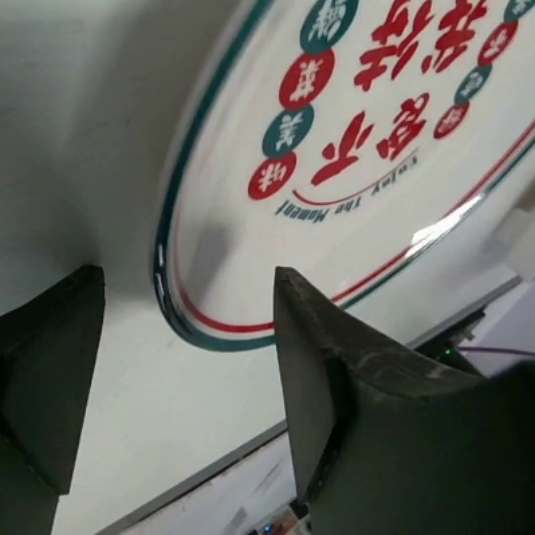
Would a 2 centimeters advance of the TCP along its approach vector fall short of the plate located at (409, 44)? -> Yes.
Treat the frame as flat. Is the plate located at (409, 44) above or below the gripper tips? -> Above.
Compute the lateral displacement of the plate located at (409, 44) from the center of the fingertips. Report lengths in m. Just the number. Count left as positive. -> -0.063
